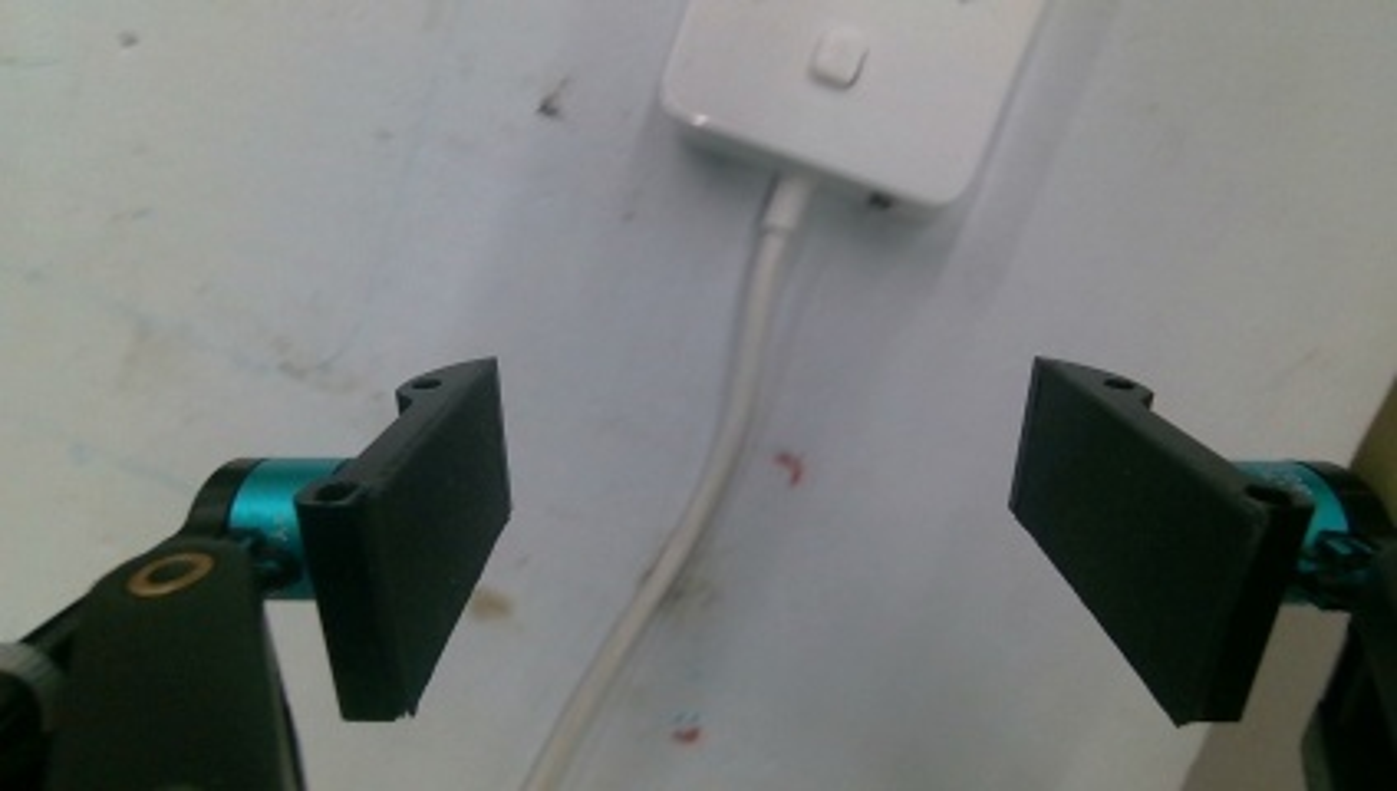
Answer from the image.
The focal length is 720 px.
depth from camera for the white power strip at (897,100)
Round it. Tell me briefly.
Close to 18 centimetres.

